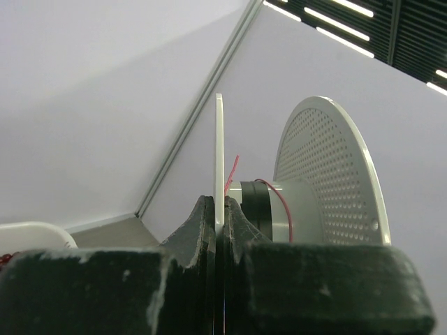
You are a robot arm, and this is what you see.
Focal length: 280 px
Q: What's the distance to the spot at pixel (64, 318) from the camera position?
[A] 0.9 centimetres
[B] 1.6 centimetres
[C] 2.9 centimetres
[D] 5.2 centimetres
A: [C]
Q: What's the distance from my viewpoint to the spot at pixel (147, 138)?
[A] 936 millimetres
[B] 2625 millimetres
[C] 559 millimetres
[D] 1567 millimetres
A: [A]
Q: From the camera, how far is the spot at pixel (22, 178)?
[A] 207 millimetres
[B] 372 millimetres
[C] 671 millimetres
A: [C]
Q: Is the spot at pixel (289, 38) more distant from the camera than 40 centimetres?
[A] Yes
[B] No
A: [A]
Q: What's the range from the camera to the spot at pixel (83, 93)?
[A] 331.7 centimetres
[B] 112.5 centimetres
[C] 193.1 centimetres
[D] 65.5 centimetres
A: [D]
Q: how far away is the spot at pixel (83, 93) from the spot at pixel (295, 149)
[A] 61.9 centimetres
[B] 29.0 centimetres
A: [A]
